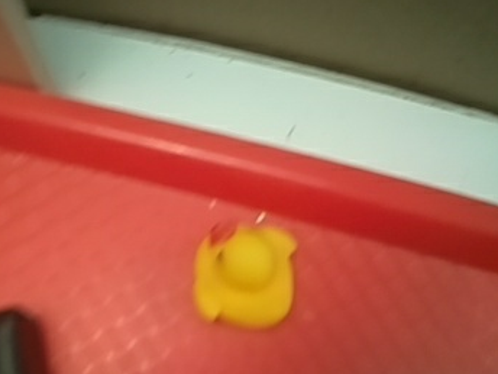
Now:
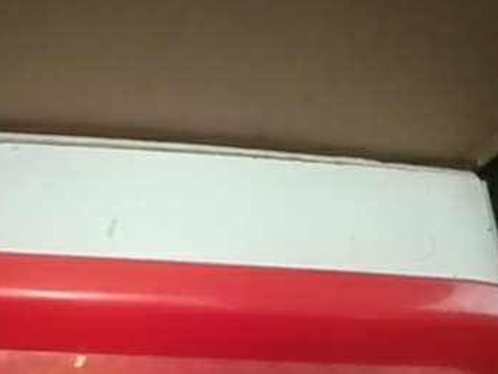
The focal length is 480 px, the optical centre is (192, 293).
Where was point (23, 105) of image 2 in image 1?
[247, 30]
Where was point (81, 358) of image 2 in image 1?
[262, 216]
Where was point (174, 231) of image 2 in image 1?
[335, 142]
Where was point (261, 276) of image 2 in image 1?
[396, 182]
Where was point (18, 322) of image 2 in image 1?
[230, 182]
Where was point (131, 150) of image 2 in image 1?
[314, 75]
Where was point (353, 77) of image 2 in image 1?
[496, 52]
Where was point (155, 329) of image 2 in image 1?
[317, 204]
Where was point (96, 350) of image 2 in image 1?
[272, 211]
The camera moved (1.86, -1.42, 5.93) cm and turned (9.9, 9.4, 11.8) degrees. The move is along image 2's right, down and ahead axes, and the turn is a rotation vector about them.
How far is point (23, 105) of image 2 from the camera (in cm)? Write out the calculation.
In image 1: (247, 30)
Lens distortion: too large to triangulate
Estimated depth ≈ 12.4 cm
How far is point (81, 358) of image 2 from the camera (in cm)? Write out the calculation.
In image 1: (262, 216)
Lens distortion: small
Without the rotation = (262, 216) rotated by (-9.9, -9.4, -11.8) degrees = (174, 295)
Shift in x = 174 - 81 = 93 px
Pixels from centre = 174 - 192 = -18 px
Depth = (focal length × move right - pixels from centre × move ahead) / shift = (480 × 1.86 - (-18) × 5.93) / 93 = (892.8 - (-106.74)) / 93 = 999.54 / 93 = 10.7 cm
